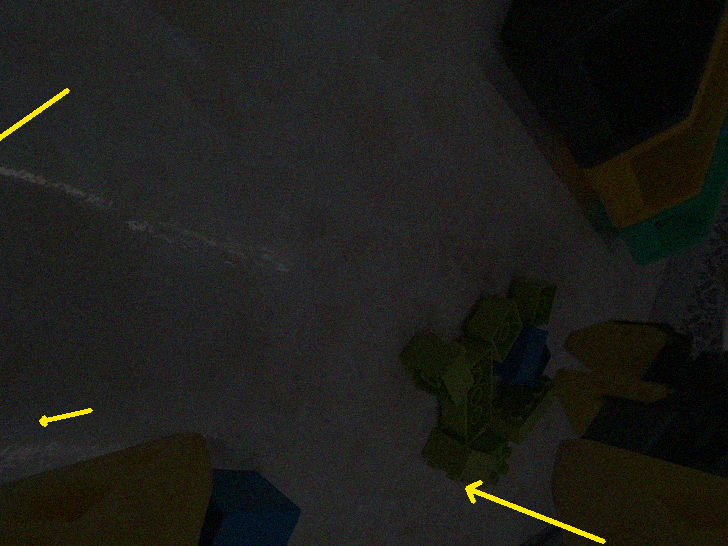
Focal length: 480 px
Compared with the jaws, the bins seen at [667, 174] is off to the right.
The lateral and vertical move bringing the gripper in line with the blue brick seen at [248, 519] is 4.8cm left and 7.7cm down.
